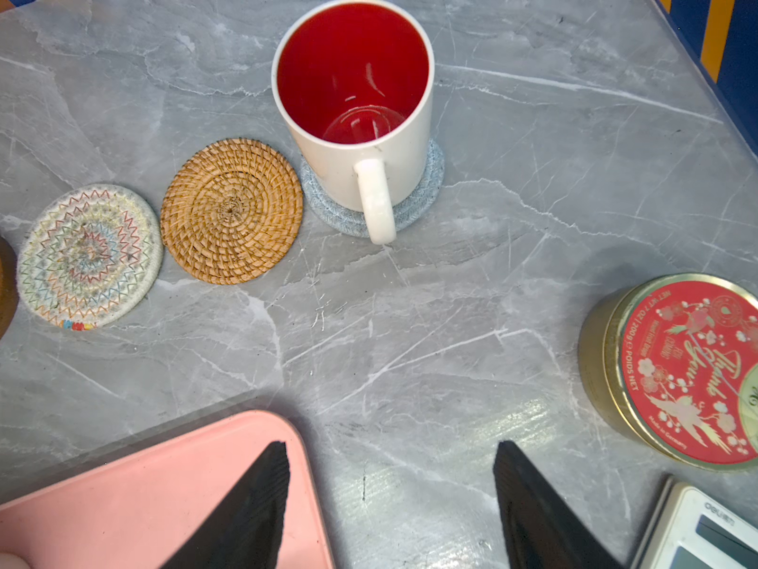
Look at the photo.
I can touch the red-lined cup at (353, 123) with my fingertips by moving 2.8 centimeters left, 7.5 centimeters up and 19.1 centimeters forward.
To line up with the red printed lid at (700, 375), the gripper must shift right.
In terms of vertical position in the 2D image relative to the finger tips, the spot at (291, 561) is further down.
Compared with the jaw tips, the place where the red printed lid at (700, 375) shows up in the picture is higher.
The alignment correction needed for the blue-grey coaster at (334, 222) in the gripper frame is 4.2 centimeters left and 1.5 centimeters up.
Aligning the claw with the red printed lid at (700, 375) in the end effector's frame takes 16.7 centimeters right and 3.6 centimeters down.
